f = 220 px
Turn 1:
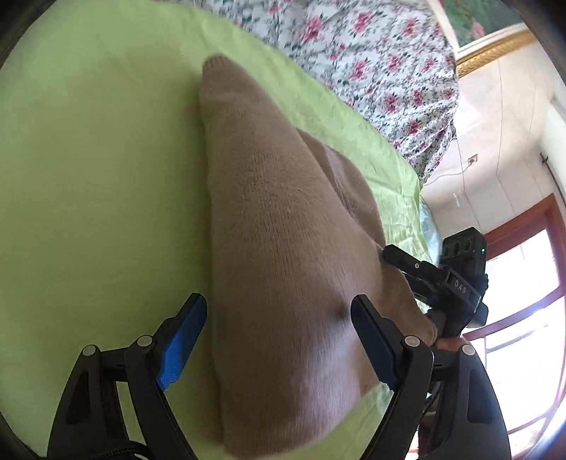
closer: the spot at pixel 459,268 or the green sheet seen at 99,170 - The green sheet seen at 99,170.
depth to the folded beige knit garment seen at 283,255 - 0.107 meters.
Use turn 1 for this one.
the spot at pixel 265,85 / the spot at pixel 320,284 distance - 0.280 meters.
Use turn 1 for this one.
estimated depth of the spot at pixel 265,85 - 0.251 meters.
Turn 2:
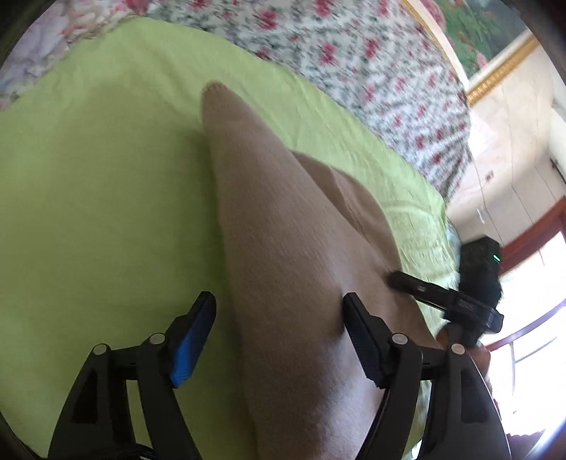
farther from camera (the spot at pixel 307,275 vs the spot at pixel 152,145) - The spot at pixel 152,145.
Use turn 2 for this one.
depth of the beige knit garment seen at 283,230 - 0.121 meters.
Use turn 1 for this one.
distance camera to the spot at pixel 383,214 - 0.400 meters.
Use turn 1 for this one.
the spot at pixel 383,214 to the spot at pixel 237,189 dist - 0.364 meters.
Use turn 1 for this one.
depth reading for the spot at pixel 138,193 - 0.119 meters.
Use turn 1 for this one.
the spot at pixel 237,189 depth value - 0.121 meters.
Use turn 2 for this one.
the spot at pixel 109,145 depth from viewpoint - 0.133 meters.
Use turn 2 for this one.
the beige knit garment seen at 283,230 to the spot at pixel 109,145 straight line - 0.167 meters.
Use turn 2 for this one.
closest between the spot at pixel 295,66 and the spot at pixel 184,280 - The spot at pixel 184,280.
